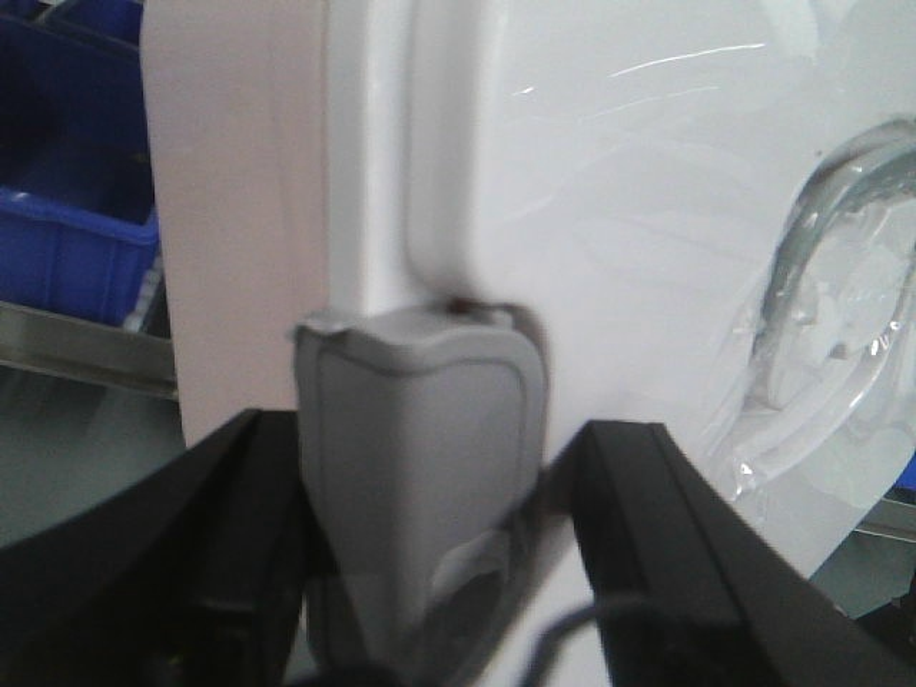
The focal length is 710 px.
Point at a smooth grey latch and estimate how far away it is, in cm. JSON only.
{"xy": [421, 400], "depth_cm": 8.3}
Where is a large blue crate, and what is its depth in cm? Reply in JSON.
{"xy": [100, 251], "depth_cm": 74.0}
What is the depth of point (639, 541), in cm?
8.2
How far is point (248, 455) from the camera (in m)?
0.100
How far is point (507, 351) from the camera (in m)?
0.092
